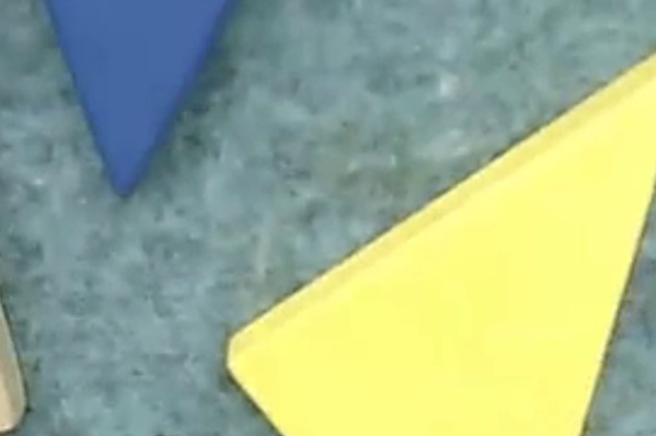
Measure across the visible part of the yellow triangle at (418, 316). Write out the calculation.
True size ≈ 4.0 cm
Endpoints: (309, 284), (601, 372)
Apparent size = √((601 - 309)² + (372 - 284)²) = 305 px
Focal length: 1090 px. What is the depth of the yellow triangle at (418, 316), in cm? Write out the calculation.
Distance = focal length × true size / apparent size = 1090 × 4.0 / 305 = 14.3 cm
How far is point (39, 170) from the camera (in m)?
0.145
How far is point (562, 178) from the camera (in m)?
0.136
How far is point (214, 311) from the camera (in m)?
0.152
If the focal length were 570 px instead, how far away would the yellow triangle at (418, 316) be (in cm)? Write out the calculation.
Distance = focal length × true size / apparent size = 570 × 4.0 / 305 = 7.5 cm
